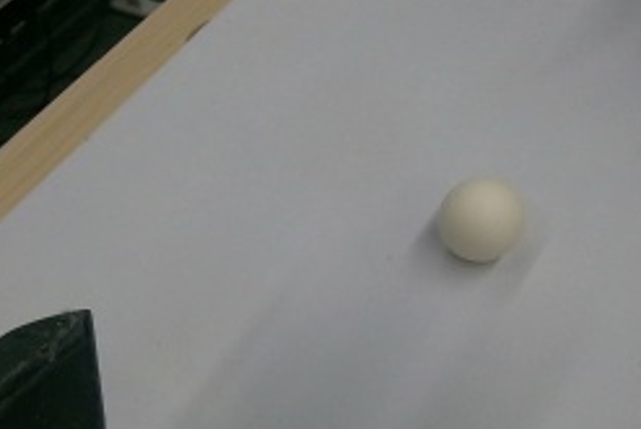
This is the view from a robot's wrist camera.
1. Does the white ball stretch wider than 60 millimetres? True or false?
false
